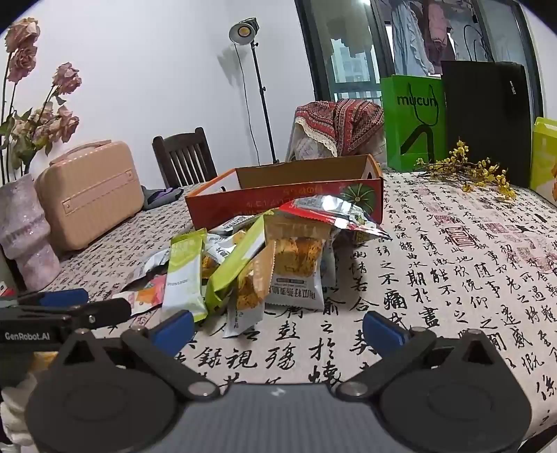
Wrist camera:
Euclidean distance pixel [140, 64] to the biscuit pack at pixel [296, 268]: 1.210 m
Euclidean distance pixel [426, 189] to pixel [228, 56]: 1.924 m
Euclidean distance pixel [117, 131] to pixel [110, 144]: 0.282 m
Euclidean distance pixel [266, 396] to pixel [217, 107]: 1.810 m
